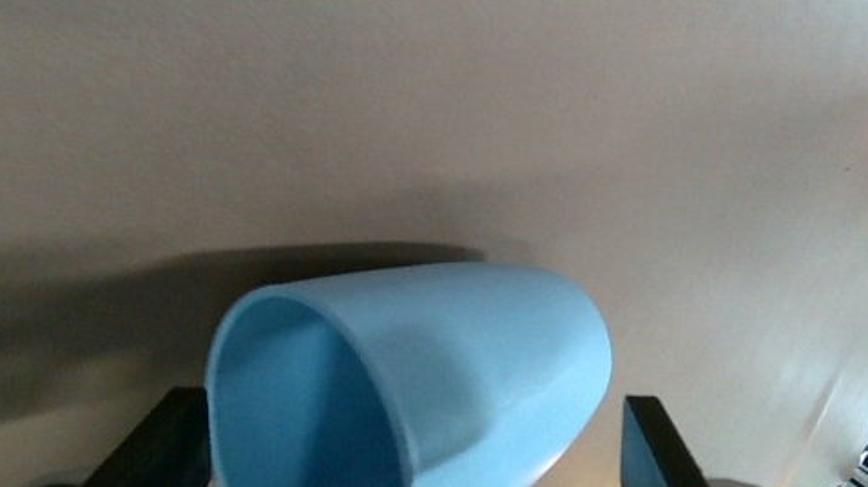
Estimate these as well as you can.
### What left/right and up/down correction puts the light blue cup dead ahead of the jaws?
Left: 0.3 centimetres, then up: 2.0 centimetres.

